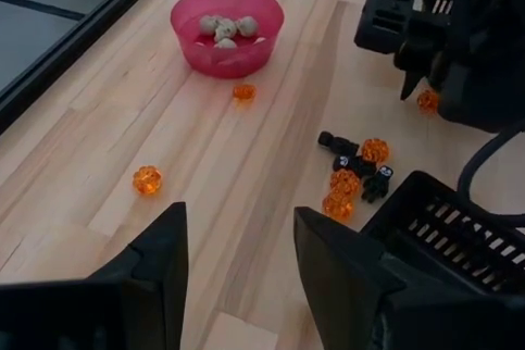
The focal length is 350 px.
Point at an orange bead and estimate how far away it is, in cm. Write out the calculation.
Pixel: (147, 176)
Opposite edges: (147, 166), (147, 195)
Apparent size = 195 - 166 = 29 px
Real size ≈ 2.3 cm
Depth = focal length · real size / apparent size = 350 · 2.3 / 29 = 27.8 cm
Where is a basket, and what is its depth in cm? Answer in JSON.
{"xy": [476, 253], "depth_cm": 23.1}
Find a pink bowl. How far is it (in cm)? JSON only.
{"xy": [232, 2], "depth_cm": 40.2}
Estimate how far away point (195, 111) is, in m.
0.345
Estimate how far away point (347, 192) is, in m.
0.282
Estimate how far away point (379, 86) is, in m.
0.363
